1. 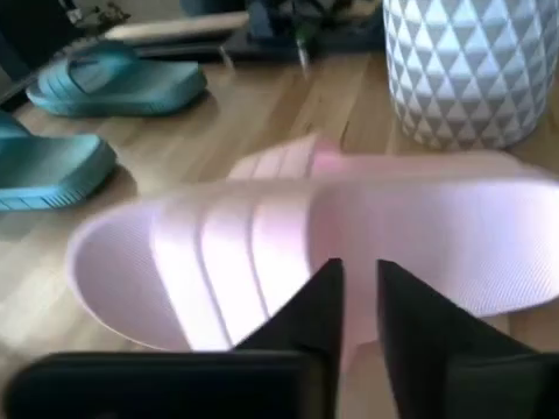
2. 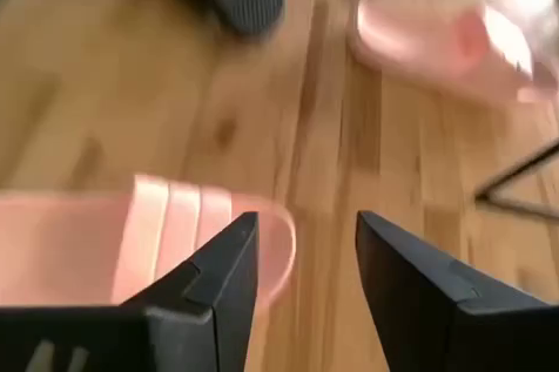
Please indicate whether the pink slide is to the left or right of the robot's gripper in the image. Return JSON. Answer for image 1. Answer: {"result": "left"}
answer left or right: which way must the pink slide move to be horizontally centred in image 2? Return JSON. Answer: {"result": "right"}
